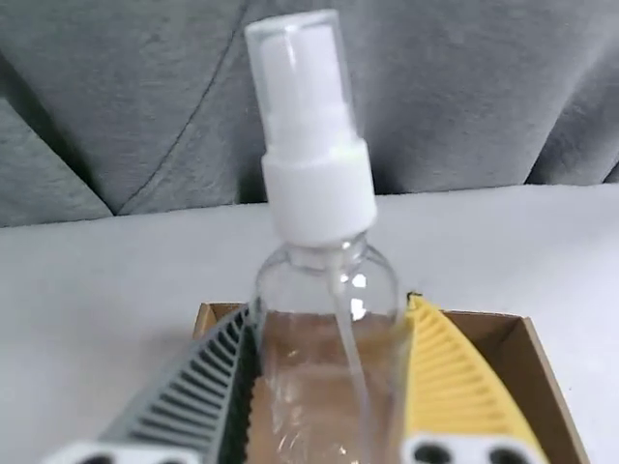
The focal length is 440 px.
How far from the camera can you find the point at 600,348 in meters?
0.247

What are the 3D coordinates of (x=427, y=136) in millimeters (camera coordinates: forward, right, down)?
(283, 75, -62)

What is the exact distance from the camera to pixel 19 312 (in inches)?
9.18

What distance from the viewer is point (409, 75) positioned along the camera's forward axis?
0.248 metres

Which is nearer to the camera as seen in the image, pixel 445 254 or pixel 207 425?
pixel 207 425

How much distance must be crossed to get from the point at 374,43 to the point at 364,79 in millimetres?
20

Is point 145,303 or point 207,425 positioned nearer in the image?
point 207,425

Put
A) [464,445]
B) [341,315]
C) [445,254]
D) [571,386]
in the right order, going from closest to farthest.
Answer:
1. [464,445]
2. [341,315]
3. [571,386]
4. [445,254]

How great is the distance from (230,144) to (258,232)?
6.2 centimetres

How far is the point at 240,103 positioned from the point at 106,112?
0.255ft

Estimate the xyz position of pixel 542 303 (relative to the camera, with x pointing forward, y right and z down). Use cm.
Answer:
(26.9, 14.2, 4.3)

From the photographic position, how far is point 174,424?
0.080m

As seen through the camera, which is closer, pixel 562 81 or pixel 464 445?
pixel 464 445

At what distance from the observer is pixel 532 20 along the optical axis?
9.24 inches

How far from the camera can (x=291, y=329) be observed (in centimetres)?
10.5

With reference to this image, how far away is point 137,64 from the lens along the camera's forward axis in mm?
229

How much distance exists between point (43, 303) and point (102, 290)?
0.098 feet

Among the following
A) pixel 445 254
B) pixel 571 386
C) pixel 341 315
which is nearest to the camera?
pixel 341 315

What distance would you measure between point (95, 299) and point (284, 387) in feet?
0.578

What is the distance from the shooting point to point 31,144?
257 millimetres

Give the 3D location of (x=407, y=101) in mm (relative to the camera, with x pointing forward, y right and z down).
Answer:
(260, 58, -78)

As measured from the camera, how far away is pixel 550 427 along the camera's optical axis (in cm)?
17.2

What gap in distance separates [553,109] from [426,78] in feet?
0.319
